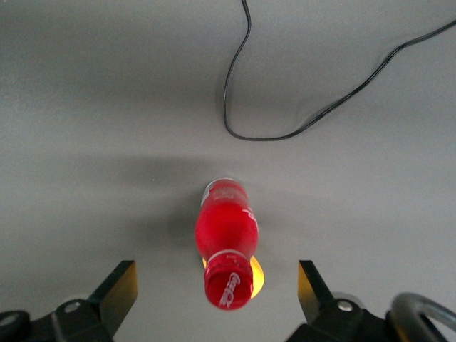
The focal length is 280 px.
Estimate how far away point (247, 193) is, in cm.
32.8
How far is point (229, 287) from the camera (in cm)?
14.4
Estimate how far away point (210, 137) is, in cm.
31.7
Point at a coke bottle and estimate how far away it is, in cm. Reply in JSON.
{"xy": [226, 227], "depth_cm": 19.4}
